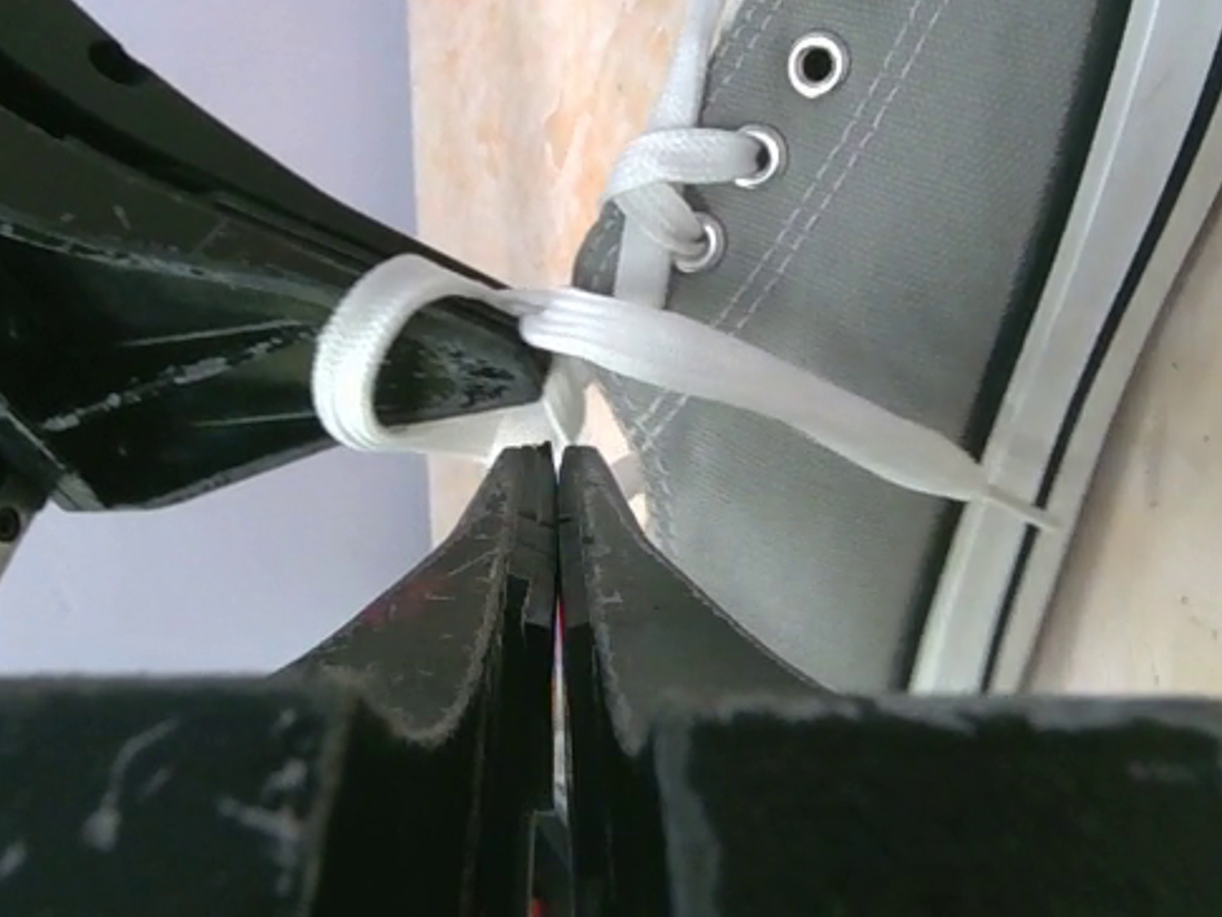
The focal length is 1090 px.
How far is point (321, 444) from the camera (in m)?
0.18
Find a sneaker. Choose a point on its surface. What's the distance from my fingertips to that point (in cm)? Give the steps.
Where the fingertips would meet: at (555, 470), depth ≈ 14.9 cm
Sneaker: at (915, 185), depth ≈ 15.6 cm
Forward = object depth - fingertip depth = 15.6 - 14.9 = 0.7 cm
Right of the fingertips ≈ 5.1 cm
Down from the fingertips ≈ -4.0 cm
Distance = √(forward² + right² + down²) = √(0.7² + 5.1² + (-4.0)²) = 6.5 cm
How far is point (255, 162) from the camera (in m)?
0.17
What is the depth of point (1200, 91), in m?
0.14
